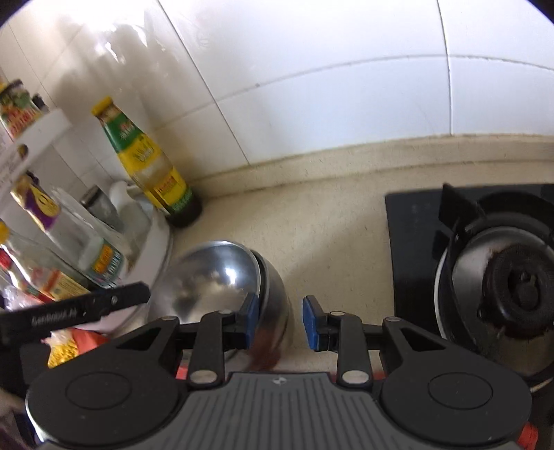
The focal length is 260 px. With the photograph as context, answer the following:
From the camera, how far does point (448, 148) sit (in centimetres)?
30.3

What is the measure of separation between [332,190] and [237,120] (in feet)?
0.577

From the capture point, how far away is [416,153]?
1.064 feet

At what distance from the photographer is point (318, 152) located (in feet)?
1.235

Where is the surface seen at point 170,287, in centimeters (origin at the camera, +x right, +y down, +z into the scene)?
(-8.0, 4.6, 17.7)

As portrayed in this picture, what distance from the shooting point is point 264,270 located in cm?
16.7

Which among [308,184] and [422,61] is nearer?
[422,61]

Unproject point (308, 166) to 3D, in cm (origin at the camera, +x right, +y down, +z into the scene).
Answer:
(4.8, -9.0, 38.7)

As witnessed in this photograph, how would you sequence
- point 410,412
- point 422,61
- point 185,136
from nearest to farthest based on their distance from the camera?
1. point 410,412
2. point 422,61
3. point 185,136

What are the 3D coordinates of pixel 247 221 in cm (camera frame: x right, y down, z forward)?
(-4.5, -0.6, 39.6)

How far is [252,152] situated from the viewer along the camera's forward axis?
0.403m

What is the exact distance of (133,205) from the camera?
0.428m

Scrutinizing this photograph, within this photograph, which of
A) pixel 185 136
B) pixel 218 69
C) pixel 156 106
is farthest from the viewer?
pixel 185 136

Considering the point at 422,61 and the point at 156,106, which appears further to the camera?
the point at 156,106

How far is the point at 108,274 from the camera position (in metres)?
0.302

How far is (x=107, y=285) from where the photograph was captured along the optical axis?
1.012 ft

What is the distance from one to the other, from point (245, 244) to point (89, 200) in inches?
14.56

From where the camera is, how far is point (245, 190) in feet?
1.464

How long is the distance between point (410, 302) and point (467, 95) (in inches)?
11.33

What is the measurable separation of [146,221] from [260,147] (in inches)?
8.85

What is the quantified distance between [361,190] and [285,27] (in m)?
0.245

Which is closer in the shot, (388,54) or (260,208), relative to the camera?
(388,54)

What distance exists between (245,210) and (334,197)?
0.475ft
